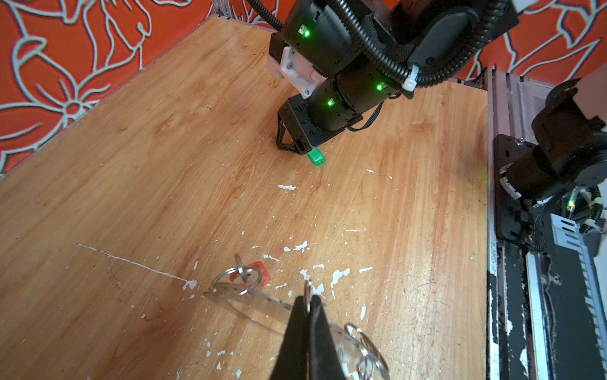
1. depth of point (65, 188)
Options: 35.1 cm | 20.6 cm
35.1 cm
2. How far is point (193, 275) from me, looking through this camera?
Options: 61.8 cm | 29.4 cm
29.4 cm
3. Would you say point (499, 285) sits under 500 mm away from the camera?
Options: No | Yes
Yes
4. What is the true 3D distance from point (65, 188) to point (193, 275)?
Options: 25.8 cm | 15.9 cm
25.8 cm
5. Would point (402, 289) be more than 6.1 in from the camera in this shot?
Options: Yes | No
Yes
